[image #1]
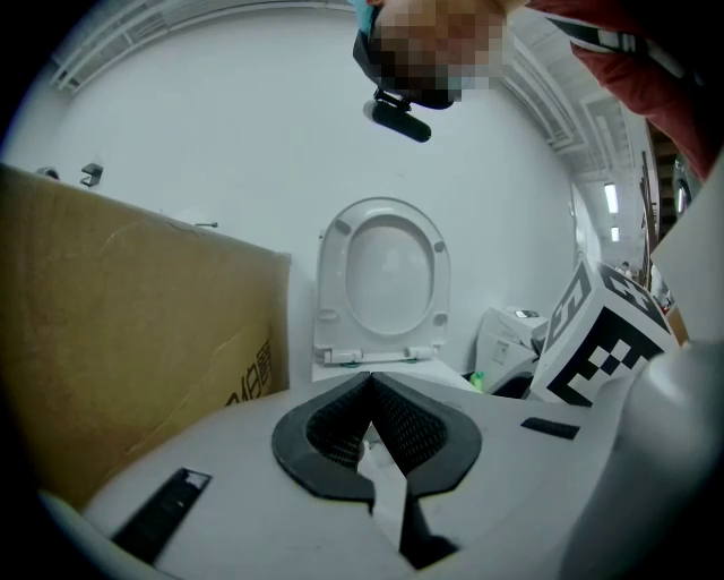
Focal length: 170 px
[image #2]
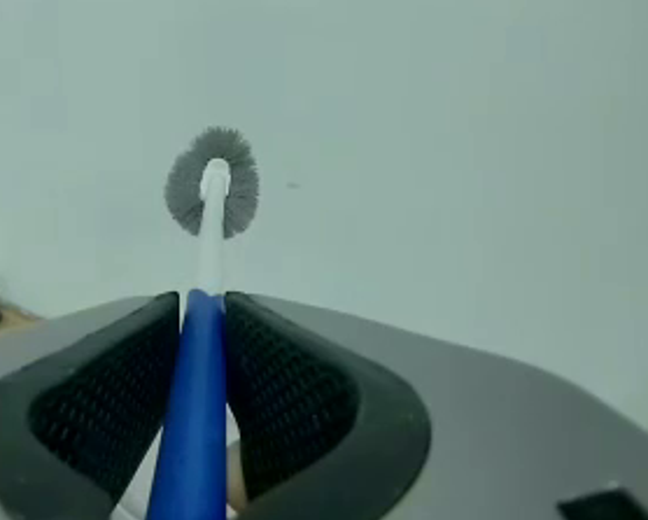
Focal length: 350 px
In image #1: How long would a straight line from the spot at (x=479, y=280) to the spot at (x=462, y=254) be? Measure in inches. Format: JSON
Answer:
{"value_in": 6.9}
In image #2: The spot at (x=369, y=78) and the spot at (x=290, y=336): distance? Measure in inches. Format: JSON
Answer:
{"value_in": 22.4}
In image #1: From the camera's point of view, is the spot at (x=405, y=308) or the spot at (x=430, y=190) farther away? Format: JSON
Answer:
{"value": "spot at (x=430, y=190)"}
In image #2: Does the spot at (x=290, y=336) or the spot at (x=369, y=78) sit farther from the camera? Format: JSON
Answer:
{"value": "spot at (x=369, y=78)"}
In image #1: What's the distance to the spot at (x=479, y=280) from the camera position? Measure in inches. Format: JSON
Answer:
{"value_in": 30.1}
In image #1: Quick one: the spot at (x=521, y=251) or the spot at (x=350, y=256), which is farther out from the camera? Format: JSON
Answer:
{"value": "spot at (x=521, y=251)"}
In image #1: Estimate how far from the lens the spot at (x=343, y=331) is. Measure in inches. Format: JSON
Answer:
{"value_in": 14.3}
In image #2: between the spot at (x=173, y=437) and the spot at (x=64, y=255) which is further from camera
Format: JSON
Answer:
{"value": "spot at (x=64, y=255)"}
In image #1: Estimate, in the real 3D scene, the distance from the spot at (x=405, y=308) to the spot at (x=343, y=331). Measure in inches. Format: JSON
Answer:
{"value_in": 6.3}
